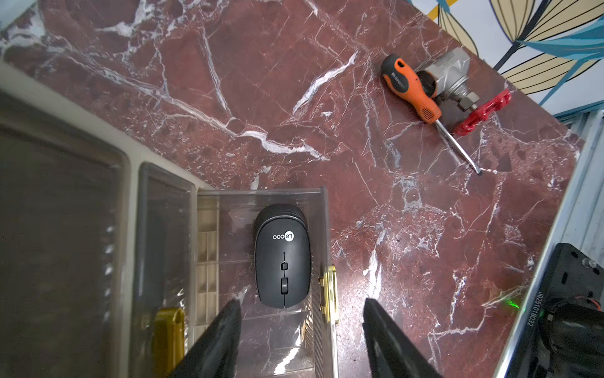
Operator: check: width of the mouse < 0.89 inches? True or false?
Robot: false
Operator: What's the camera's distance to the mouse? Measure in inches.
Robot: 8.2 inches
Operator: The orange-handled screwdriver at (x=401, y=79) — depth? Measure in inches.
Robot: 10.8 inches
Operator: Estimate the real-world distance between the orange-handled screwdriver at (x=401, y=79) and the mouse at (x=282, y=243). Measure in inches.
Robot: 9.7 inches
